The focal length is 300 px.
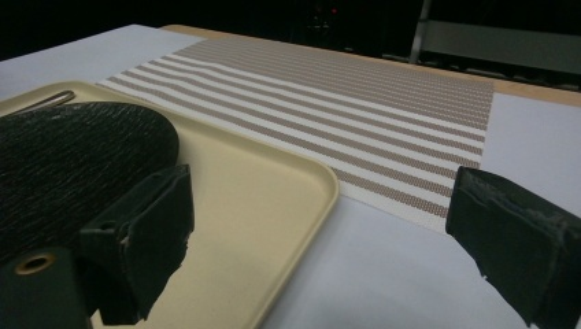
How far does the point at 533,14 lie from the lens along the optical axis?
128.8 centimetres

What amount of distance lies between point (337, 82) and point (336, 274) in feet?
0.866

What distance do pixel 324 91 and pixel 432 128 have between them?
130 millimetres

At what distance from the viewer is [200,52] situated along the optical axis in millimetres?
470

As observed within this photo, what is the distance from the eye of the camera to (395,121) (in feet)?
0.991

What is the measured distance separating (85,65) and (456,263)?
0.526m

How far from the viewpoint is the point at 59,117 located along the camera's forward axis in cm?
27.1

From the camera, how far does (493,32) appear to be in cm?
137.0

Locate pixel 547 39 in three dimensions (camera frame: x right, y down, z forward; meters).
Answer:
(1.125, -0.546, 1.294)

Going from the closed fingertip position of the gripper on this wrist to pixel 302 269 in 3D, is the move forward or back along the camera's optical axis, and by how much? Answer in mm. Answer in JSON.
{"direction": "forward", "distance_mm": 65}

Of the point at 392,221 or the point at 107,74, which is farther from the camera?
the point at 107,74

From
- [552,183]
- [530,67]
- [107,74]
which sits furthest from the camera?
[530,67]

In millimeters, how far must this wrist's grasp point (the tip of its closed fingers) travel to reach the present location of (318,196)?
109

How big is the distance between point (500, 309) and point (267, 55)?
415mm

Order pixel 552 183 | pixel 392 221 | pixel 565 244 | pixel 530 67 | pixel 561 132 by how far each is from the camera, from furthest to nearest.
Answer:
pixel 530 67
pixel 561 132
pixel 552 183
pixel 392 221
pixel 565 244

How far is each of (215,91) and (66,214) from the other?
21.3 cm

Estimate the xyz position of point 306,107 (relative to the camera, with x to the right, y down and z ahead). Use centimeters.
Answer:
(1.8, -6.2, 32.7)

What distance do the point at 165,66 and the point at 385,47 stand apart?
1.512 metres

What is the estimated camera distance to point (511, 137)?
27.8 centimetres

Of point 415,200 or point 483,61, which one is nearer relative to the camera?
point 415,200

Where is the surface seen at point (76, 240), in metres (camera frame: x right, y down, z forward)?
(-0.133, 0.048, 0.184)

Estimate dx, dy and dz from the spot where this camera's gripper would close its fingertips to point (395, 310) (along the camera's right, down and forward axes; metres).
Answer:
(0.047, 0.071, 0.045)

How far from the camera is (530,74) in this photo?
1562mm

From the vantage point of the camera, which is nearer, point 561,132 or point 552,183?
point 552,183

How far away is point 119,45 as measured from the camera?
511mm

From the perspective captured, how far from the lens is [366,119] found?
12.05 inches

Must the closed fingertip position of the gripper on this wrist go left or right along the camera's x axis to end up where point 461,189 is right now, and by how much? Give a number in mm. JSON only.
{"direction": "right", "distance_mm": 41}
